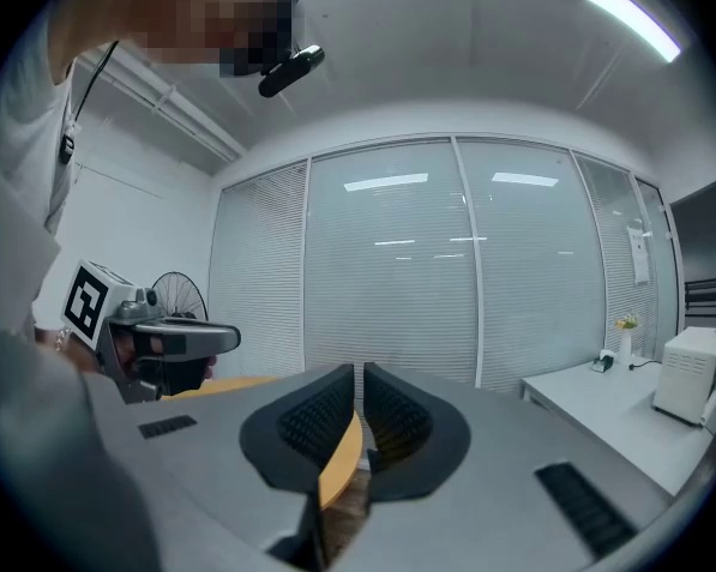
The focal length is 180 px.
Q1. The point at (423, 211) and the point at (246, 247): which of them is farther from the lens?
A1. The point at (246, 247)

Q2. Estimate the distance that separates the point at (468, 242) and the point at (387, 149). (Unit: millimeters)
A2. 833 millimeters

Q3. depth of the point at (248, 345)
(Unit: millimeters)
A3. 1270 millimeters

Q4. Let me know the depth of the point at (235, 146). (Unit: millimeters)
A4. 1315 millimeters

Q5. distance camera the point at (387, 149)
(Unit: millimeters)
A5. 1070 millimeters

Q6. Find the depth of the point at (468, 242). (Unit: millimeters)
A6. 934 millimeters

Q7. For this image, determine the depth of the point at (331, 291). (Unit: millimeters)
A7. 1120 millimeters

